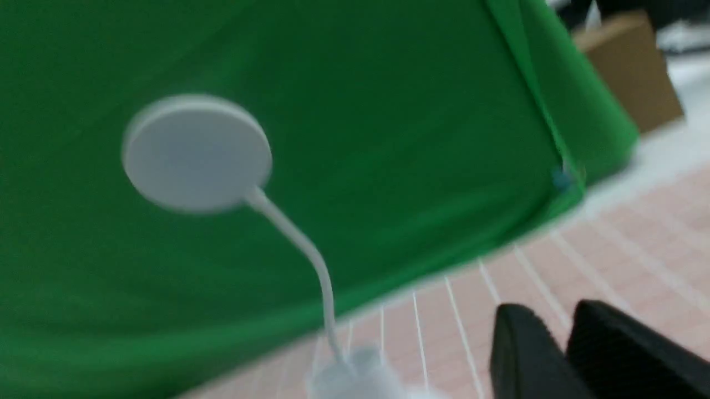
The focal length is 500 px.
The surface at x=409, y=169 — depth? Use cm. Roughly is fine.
roughly 66 cm

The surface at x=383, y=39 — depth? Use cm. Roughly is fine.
roughly 57 cm

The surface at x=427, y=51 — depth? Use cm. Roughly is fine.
roughly 59 cm

